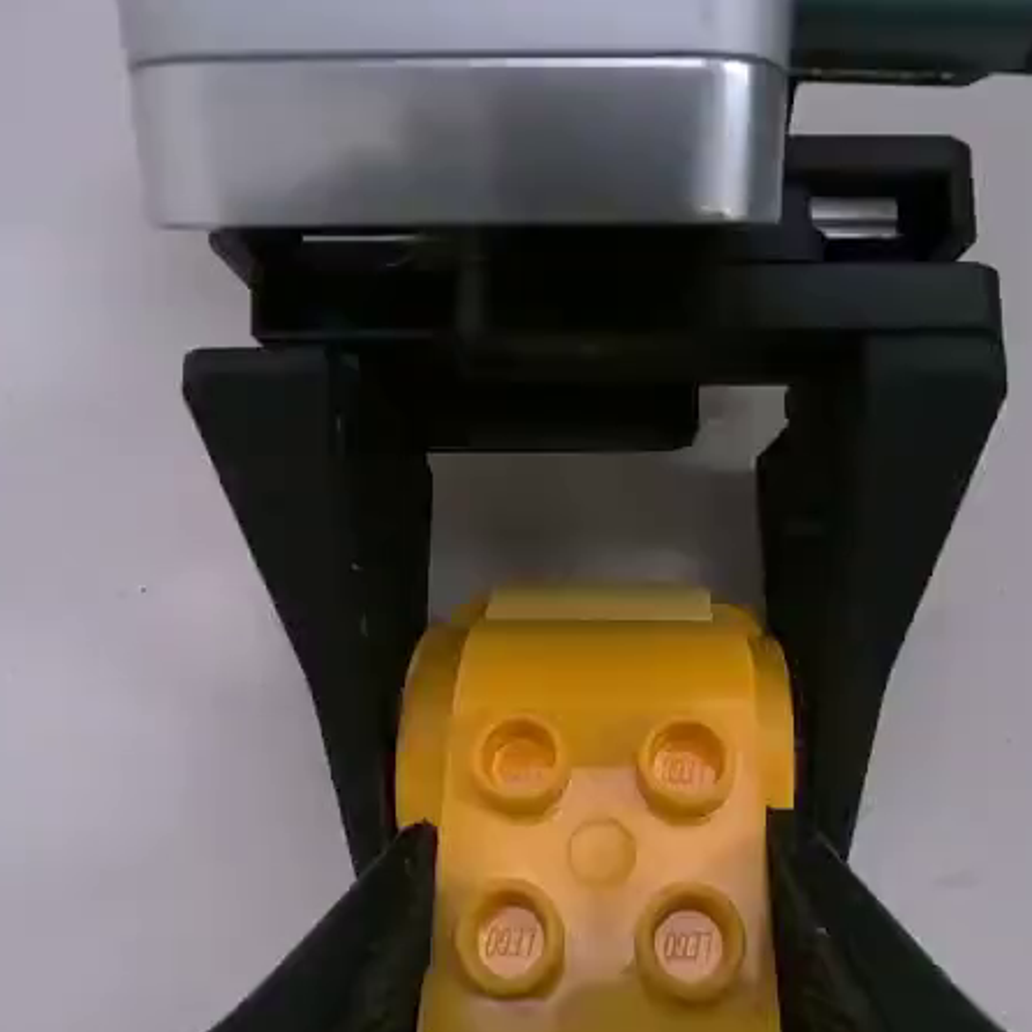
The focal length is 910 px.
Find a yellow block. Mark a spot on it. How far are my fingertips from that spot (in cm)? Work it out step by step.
Where the fingertips would meet: pixel (605, 866), depth ≈ 9.5 cm
Yellow block: pixel (593, 755), depth ≈ 9.0 cm
Ahead = object depth - fingertip depth = 9.0 - 9.5 = -0.5 cm
Right of the fingertips ≈ -0.1 cm
Down from the fingertips ≈ -1.3 cm
Total distance = √(ahead² + right² + down²) = √((-0.5)² + (-0.1)² + (-1.3)²) = 1.4 cm
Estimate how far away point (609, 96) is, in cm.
7.4
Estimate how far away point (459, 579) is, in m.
0.175
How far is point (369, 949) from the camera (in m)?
0.066
